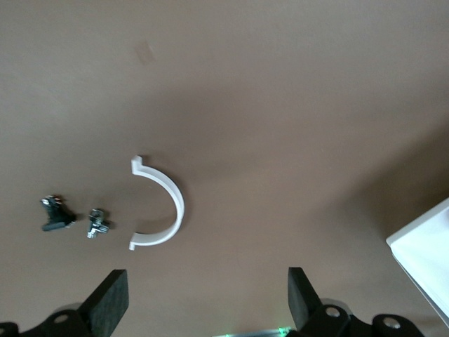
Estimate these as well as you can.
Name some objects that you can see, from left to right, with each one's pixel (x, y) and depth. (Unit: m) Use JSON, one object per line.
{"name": "black metal fitting", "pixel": [59, 216], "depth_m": 0.508}
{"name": "silver metal connector", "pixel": [98, 224], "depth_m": 0.517}
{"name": "white curved plastic part", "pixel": [137, 168], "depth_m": 0.460}
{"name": "white box", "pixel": [421, 247], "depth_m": 0.489}

